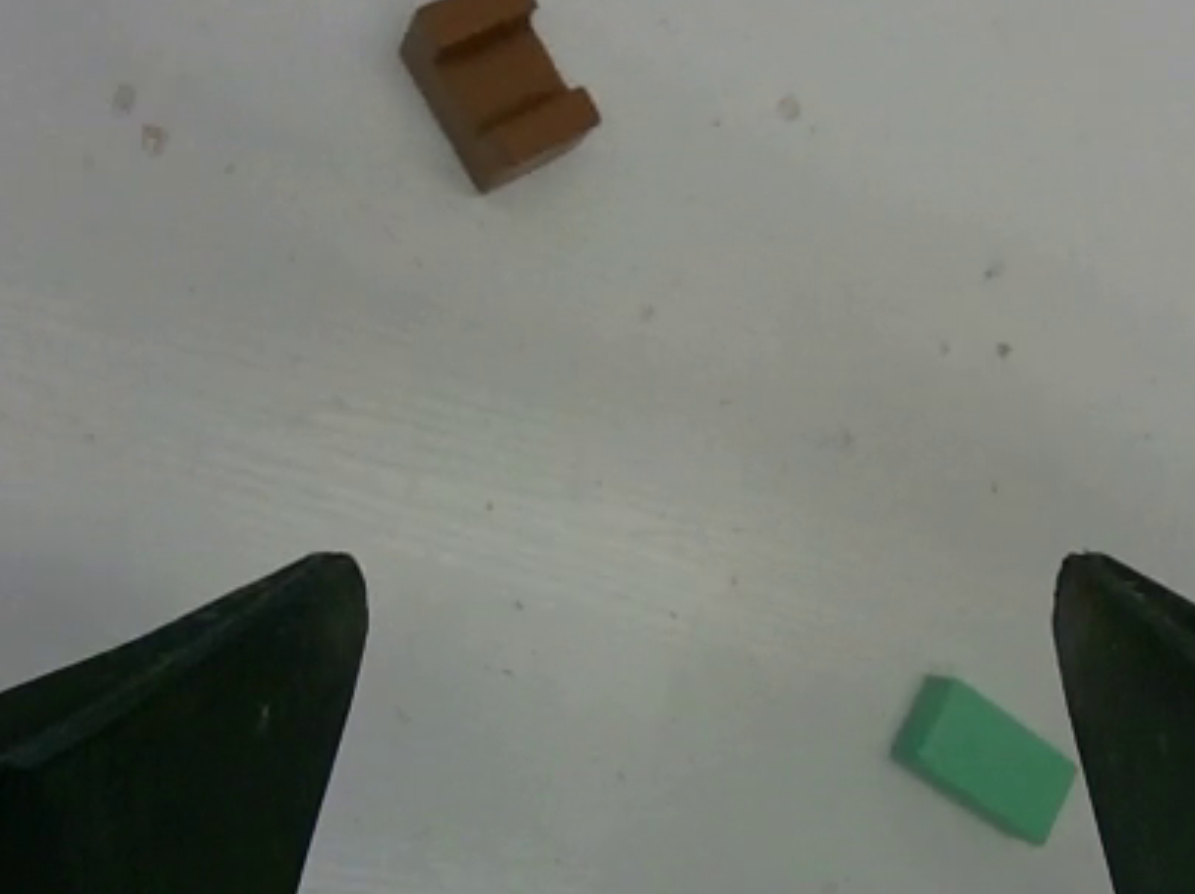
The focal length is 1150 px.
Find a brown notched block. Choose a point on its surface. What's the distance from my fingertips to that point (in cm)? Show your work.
Where the fingertips would meet: at (698, 633), depth ≈ 14.8 cm
Brown notched block: at (500, 81), depth ≈ 29.3 cm
Forward = object depth - fingertip depth = 29.3 - 14.8 = 14.5 cm
Right of the fingertips ≈ -5.9 cm
Down from the fingertips ≈ -11.7 cm
Distance = √(forward² + right² + down²) = √(14.5² + (-5.9)² + (-11.7)²) = 19.5 cm
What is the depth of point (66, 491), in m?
0.266
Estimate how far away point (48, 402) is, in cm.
26.6
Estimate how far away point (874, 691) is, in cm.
36.5
